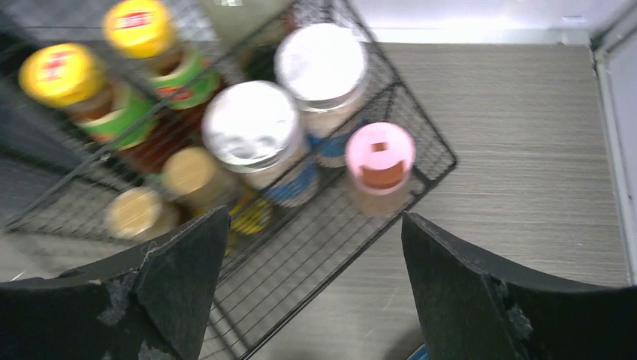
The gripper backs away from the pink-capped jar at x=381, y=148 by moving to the left.
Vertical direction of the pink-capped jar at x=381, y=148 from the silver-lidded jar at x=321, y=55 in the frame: down
